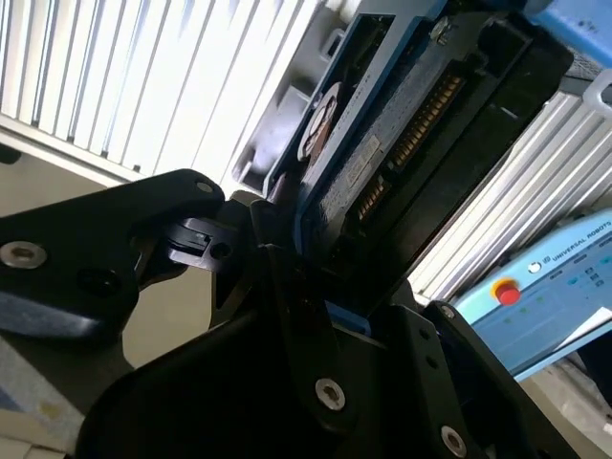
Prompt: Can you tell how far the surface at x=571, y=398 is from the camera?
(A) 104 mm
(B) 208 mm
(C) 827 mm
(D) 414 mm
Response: C

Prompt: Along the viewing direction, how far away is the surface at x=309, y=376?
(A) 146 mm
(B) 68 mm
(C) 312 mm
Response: B

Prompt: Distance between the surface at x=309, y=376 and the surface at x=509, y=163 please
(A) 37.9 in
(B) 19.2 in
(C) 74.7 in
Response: B

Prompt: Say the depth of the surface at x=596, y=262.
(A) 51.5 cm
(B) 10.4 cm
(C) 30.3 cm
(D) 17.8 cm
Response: A

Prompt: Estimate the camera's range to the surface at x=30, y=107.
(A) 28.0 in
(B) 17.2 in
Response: B

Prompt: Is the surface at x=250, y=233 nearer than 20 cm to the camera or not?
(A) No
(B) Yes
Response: B

